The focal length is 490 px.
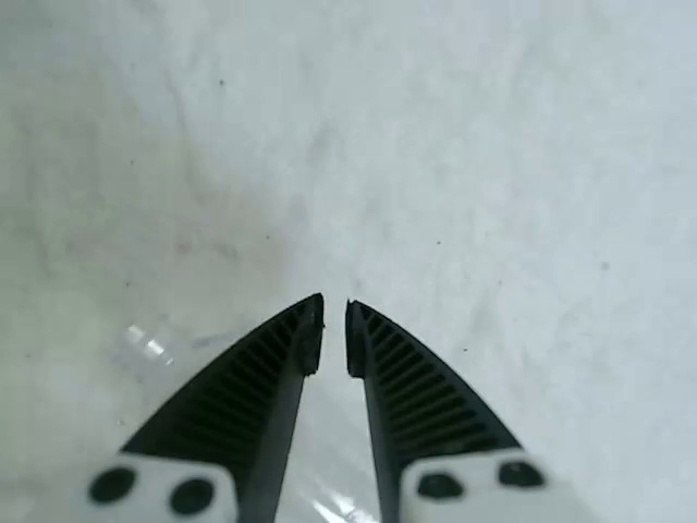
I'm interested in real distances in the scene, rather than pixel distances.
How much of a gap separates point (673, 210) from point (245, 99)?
150 millimetres

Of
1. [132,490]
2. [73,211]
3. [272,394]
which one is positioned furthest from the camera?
[73,211]

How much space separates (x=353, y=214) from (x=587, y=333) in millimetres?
93

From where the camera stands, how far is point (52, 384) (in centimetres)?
15.6

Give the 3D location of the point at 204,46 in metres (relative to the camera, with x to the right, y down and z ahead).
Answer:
(-0.042, -0.063, 0.150)

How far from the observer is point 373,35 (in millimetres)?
154

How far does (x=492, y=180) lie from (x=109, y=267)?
0.125 meters

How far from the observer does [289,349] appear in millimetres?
117

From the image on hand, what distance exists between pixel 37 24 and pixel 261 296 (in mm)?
104

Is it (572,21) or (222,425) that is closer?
(222,425)

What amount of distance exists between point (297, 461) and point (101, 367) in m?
0.071

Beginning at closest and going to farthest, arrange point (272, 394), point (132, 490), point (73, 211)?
point (132, 490) < point (272, 394) < point (73, 211)

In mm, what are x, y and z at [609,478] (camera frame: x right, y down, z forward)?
(98, 82, 181)

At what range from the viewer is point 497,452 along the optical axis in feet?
0.273

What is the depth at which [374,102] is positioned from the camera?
157 mm

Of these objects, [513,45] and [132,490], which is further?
[513,45]

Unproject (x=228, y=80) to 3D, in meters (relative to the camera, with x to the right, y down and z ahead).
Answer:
(-0.035, -0.053, 0.151)

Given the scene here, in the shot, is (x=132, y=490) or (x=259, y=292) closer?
(x=132, y=490)

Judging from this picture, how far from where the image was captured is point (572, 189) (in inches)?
6.58

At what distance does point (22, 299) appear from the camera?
0.152 metres

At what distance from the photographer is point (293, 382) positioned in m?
0.116

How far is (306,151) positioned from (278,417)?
8.6 cm

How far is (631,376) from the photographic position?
0.178m
